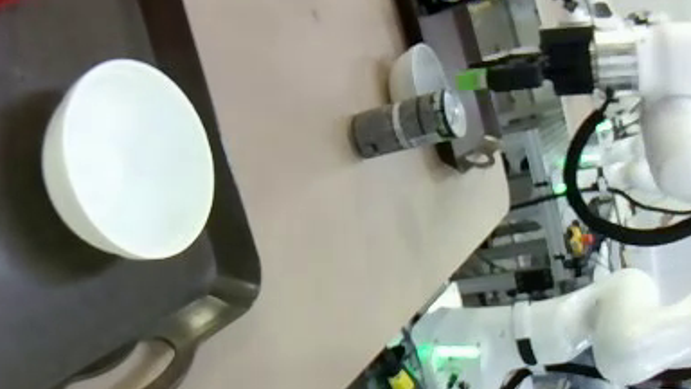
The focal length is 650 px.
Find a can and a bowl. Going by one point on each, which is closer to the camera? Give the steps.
Can: pixel (434, 117), depth: about 62.7 cm
Bowl: pixel (126, 157), depth: about 33.3 cm
Comparison: 33.3 < 62.7
Closer: bowl
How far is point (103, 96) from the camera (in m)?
0.33
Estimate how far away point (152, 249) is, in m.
0.34
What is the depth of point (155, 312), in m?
0.41
